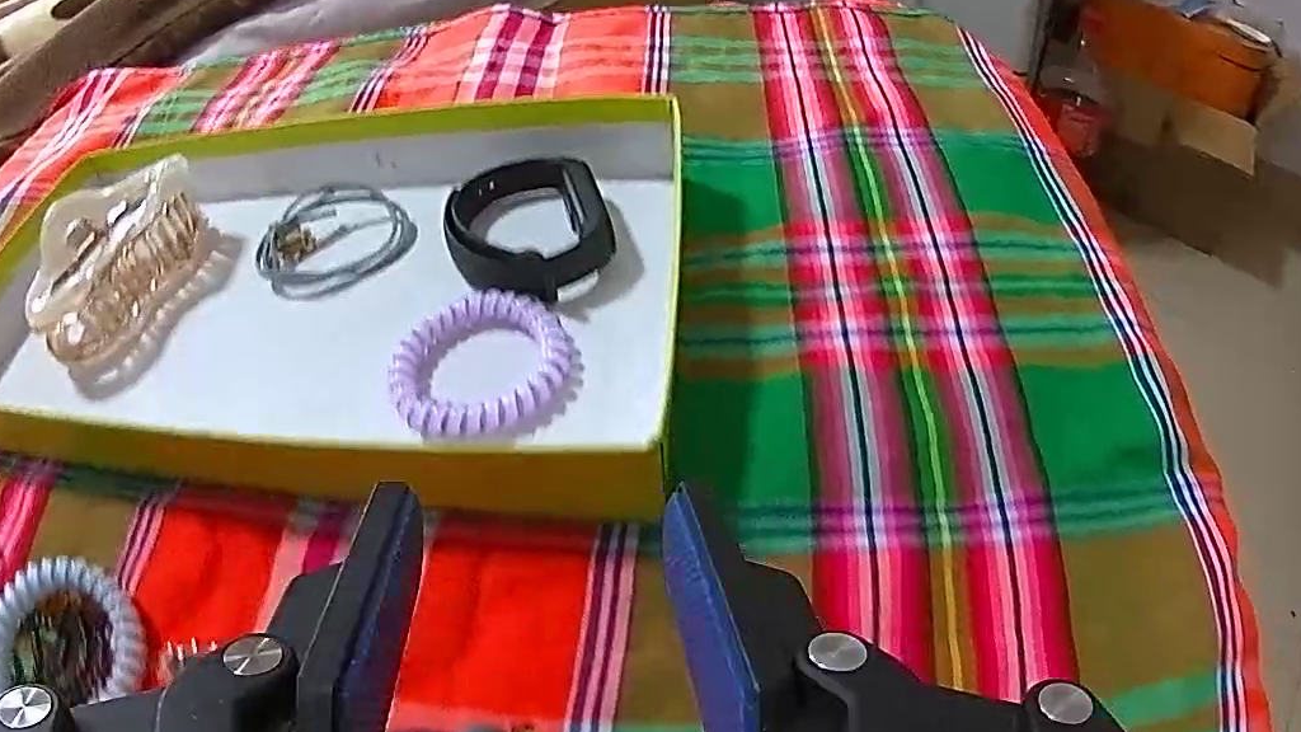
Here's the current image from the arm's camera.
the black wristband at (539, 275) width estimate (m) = 0.052
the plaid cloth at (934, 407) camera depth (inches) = 7.8
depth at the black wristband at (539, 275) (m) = 0.240
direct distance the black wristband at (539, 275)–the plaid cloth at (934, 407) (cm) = 12.4
